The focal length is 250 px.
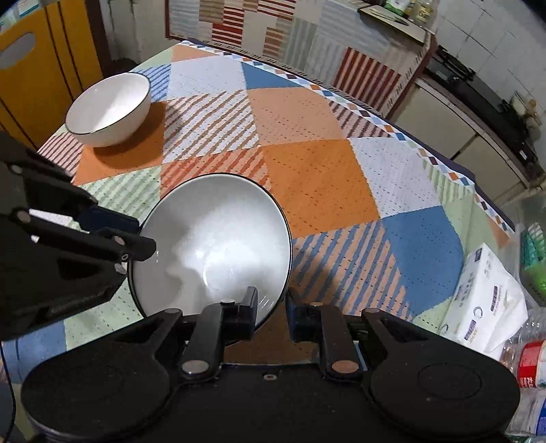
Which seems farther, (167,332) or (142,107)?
(142,107)

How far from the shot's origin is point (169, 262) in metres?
0.177

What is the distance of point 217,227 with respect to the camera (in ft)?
0.584

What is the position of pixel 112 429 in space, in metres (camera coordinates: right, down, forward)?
(-0.030, 0.036, 0.031)

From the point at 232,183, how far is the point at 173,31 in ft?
5.262

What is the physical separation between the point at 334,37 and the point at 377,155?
2.830 ft

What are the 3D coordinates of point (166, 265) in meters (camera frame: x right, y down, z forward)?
(-0.076, 0.021, 0.175)

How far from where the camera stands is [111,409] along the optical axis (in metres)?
0.036

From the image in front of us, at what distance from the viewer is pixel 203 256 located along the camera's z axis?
185 millimetres

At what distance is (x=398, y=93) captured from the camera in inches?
33.63

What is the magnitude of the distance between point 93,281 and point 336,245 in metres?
0.226

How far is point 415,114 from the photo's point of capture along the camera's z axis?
0.884m

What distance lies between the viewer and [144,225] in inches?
6.71

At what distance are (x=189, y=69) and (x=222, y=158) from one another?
22.1 cm

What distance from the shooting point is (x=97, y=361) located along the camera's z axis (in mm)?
50

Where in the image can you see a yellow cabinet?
(30, 68)

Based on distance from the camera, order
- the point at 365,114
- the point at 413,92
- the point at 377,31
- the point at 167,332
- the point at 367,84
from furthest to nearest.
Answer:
the point at 367,84, the point at 413,92, the point at 377,31, the point at 365,114, the point at 167,332

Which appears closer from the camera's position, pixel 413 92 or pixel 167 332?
pixel 167 332
